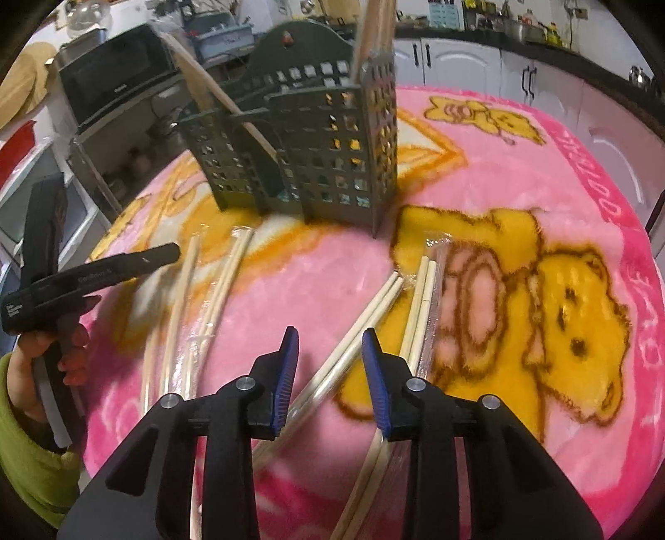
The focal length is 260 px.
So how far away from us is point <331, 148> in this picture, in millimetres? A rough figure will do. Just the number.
144
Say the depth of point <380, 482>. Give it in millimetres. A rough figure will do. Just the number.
87
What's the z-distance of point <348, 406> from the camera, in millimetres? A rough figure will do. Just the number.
117
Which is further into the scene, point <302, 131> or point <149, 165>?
point <149, 165>
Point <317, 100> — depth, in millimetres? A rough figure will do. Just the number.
118
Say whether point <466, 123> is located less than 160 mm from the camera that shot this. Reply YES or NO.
NO
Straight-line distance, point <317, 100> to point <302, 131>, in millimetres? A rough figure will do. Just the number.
25
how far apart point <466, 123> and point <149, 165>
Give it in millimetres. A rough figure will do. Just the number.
1177
